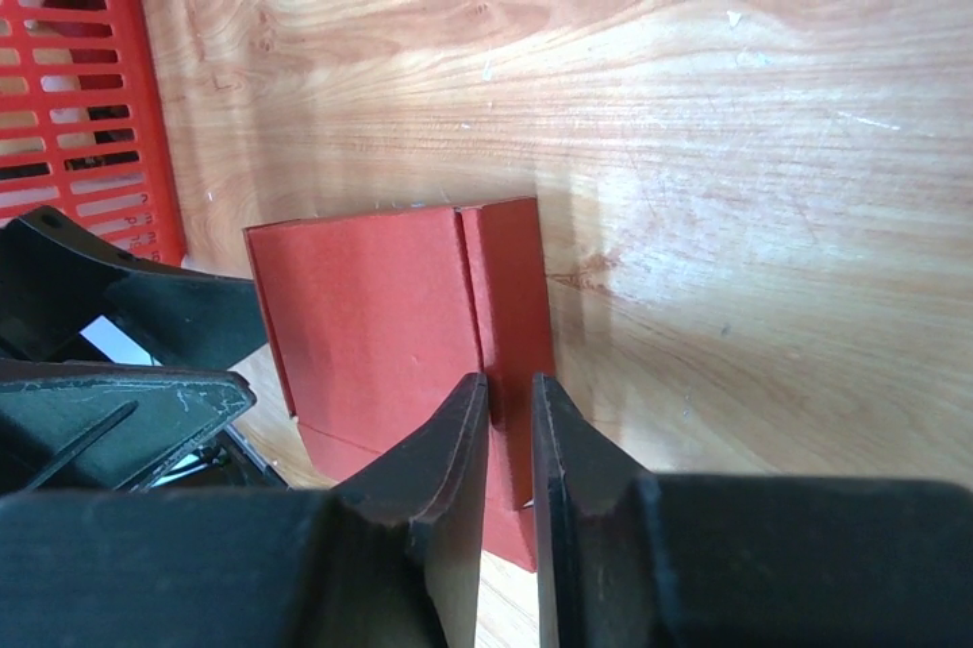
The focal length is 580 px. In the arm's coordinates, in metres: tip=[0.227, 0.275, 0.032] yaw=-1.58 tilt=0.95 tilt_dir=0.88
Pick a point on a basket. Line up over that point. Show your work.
Basket: at (52, 107)
Going straight down, the gripper lands at: (551, 364)
Offset right in the image ≈ -0.344 m
Offset up in the image ≈ 0.076 m
Image right, in the arm's axes = (cos(yaw), sin(yaw)) = (cos(-1.58), sin(-1.58)) = (-0.009, -1.000)
Image up, in the arm's axes = (-sin(yaw), cos(yaw)) = (1.000, -0.009)
Move = offset right × image right + offset up × image up = -0.344 × (-0.009, -1.000) + 0.076 × (1.000, -0.009) = (0.079, 0.343) m
Goal = tip + move = (0.227, 0.275) + (0.079, 0.343) = (0.306, 0.618) m
Length of the move = √(0.079² + 0.343²) = 0.352 m
Lined up before moving (within 0.02 m)? 0.352 ≥ 0.02, so no
